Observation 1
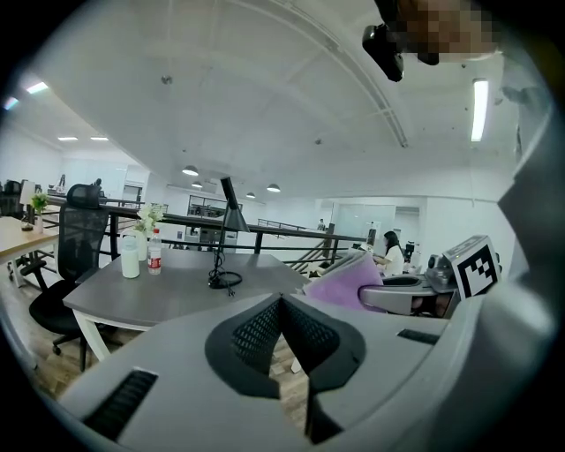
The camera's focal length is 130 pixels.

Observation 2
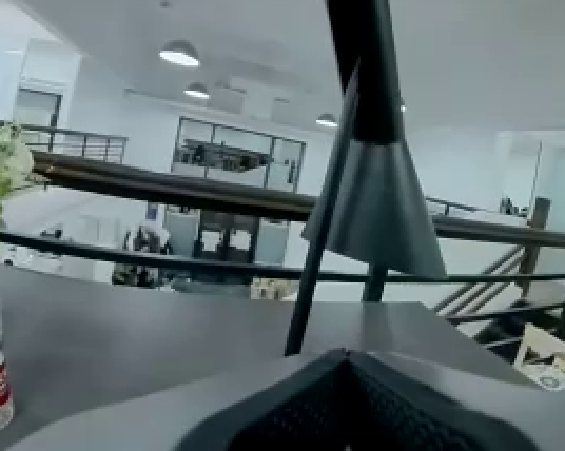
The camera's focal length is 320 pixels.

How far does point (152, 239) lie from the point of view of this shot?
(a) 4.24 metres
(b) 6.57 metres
(b)
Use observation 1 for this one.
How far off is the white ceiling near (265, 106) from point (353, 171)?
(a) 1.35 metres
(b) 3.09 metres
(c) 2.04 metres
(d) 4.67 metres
(b)
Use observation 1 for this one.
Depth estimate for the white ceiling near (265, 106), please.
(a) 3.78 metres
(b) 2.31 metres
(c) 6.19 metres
(b)
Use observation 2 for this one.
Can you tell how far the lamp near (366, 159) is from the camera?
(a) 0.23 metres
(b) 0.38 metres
(a)
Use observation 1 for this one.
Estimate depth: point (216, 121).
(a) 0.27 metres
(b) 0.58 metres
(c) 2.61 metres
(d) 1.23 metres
(c)
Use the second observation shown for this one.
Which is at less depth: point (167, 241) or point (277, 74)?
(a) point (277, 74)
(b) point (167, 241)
(a)
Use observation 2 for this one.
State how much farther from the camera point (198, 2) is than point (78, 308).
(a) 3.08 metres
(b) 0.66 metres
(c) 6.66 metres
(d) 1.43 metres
(a)
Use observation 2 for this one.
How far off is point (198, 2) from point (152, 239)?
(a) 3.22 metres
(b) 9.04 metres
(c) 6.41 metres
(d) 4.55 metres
(d)
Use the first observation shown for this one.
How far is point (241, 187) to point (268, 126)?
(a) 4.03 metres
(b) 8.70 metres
(a)
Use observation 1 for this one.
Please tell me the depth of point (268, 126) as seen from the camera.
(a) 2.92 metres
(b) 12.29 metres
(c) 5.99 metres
(a)
